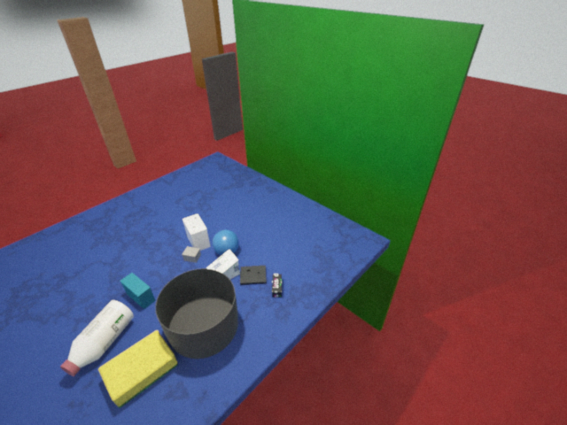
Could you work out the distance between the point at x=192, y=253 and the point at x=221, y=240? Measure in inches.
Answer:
3
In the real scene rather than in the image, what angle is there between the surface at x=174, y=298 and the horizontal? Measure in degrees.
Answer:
88
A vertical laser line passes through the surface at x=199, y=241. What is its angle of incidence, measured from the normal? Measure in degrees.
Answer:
90
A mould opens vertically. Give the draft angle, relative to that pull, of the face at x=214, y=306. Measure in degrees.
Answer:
90
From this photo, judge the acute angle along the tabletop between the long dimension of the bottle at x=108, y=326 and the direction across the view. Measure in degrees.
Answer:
69
